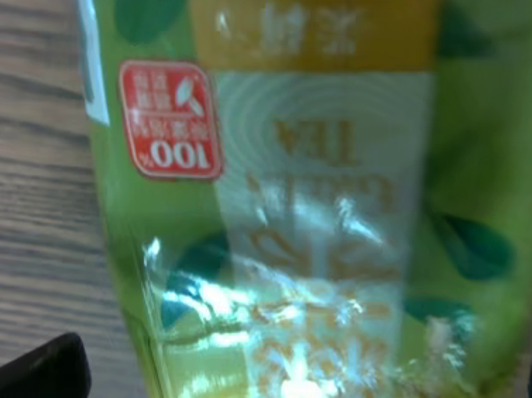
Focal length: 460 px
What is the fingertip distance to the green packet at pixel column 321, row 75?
My estimate: 61 mm.

